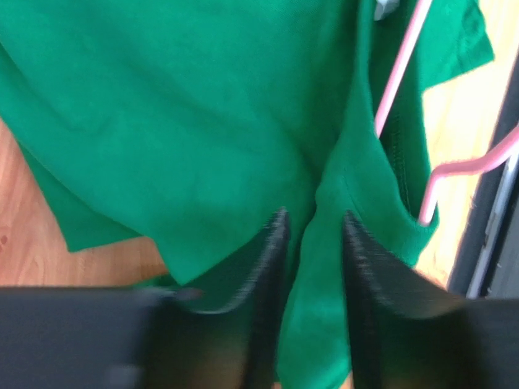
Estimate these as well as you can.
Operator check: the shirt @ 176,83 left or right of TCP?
left
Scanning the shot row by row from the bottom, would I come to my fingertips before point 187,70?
yes
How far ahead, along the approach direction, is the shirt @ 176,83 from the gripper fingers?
about 0.060 m
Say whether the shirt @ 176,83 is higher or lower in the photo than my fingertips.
higher
